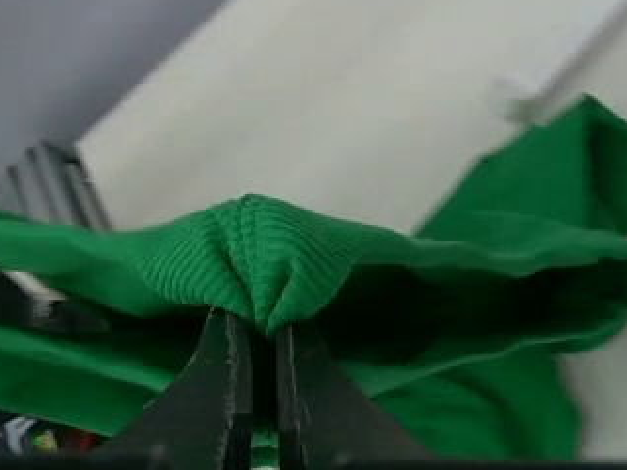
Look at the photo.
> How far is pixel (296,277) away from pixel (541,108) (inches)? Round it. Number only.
17
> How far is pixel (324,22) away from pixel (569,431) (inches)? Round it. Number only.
16
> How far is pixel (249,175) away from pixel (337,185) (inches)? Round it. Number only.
3
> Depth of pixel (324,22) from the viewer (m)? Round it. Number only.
0.66
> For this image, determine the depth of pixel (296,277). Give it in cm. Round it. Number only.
13
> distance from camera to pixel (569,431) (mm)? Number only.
412
